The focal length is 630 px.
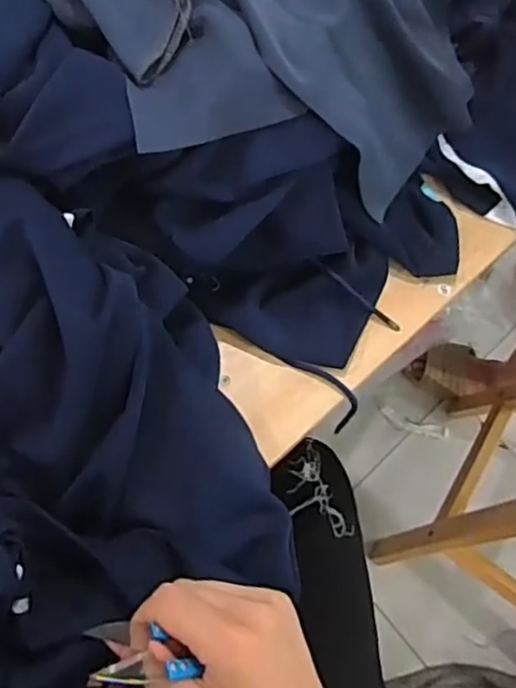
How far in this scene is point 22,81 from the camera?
0.420 meters

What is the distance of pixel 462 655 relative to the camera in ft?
3.892

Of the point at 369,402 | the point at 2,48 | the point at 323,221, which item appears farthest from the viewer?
the point at 369,402

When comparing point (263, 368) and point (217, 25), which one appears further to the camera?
point (263, 368)

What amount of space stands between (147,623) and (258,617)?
56 millimetres

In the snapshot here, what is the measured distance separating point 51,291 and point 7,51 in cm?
17.5

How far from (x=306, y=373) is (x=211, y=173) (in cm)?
18.1

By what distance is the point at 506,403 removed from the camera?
109.2cm

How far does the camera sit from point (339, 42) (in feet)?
1.553

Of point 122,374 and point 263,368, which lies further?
point 263,368

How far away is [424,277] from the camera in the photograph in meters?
0.564

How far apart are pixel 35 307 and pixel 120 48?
19.1cm

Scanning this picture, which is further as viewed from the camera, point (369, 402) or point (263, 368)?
point (369, 402)

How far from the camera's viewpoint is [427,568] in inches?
51.71

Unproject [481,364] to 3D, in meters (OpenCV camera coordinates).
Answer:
(0.444, 0.028, 1.313)

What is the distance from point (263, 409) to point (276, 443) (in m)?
0.028

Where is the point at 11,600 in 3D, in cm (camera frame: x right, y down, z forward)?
(-15.1, 15.0, 41.4)

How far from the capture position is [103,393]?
0.441 m

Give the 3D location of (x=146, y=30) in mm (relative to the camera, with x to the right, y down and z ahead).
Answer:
(-80, -225, 416)

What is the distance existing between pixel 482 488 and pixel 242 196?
3.252ft

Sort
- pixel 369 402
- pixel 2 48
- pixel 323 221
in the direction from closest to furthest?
pixel 2 48
pixel 323 221
pixel 369 402

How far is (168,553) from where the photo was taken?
0.457 meters

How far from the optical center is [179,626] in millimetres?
348
